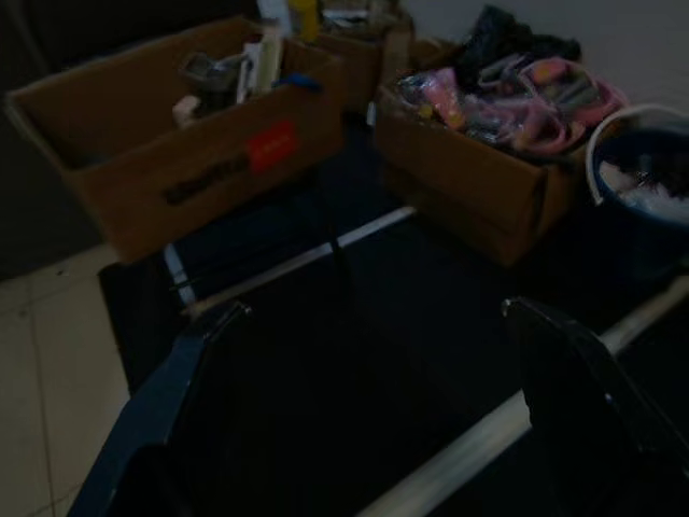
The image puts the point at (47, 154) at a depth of 60 cm.
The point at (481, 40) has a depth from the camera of 112 cm.
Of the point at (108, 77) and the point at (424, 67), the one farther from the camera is the point at (424, 67).
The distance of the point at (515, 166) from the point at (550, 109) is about 17 cm.
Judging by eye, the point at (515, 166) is 90 cm from the camera.
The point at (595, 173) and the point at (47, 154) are 97 cm apart.
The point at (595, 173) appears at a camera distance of 90 cm.
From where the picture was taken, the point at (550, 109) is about 94 cm away.
